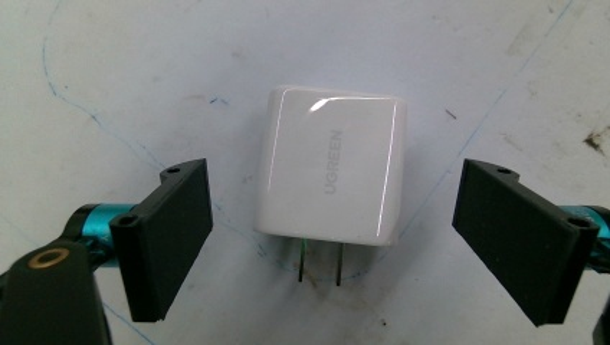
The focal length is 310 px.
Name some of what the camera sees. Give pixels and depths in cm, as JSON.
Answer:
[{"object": "white UGREEN charger", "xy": [331, 173], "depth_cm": 9.7}]

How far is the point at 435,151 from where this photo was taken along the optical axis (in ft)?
0.412

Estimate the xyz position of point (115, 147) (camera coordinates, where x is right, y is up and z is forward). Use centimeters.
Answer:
(-7.7, 1.0, 12.7)

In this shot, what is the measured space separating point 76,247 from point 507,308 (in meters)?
0.140

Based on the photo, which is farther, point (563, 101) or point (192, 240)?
point (563, 101)

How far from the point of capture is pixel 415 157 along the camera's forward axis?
125 mm

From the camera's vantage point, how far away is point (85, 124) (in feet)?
0.421

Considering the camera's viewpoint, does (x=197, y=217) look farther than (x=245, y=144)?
No

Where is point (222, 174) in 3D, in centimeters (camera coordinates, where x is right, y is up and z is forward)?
(-3.3, -0.1, 12.5)

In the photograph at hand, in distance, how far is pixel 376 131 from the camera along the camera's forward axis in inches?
3.88

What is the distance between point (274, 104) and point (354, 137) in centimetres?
2.8

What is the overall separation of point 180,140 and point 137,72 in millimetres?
36

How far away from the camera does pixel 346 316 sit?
0.386ft

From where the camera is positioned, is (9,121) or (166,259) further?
(9,121)

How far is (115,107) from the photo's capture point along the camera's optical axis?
0.129m

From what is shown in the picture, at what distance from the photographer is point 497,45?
131 millimetres

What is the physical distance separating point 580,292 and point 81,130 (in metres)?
0.208

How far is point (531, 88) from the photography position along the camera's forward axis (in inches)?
5.07
